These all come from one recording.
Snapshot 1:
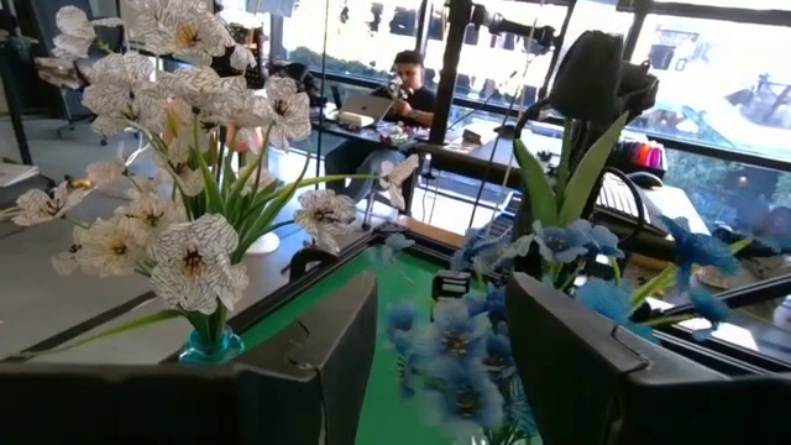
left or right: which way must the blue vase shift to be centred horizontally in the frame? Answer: right
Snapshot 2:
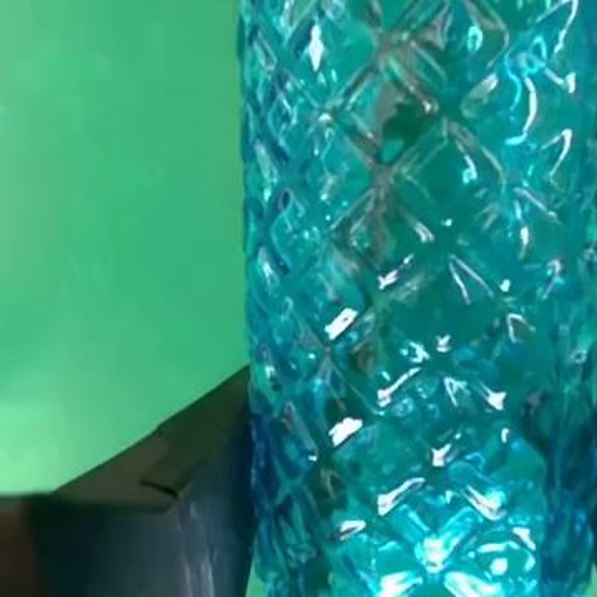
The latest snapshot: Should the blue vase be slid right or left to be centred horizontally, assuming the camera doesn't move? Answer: left
